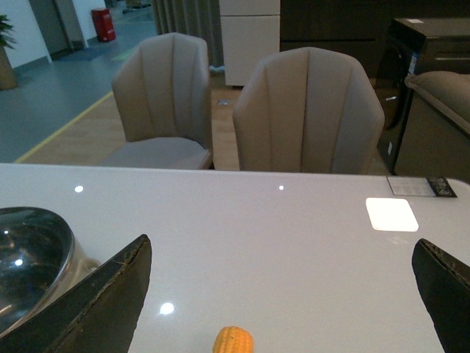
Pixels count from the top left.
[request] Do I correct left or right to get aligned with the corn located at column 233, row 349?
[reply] left
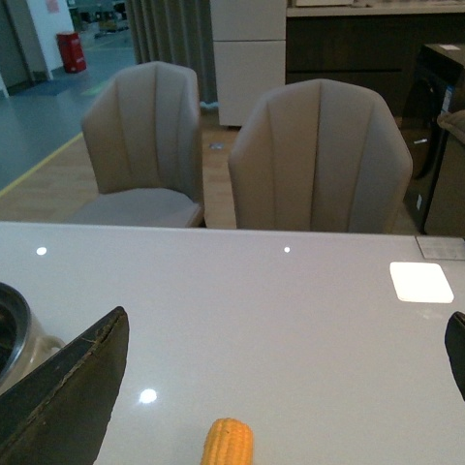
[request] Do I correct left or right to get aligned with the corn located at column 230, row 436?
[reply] left
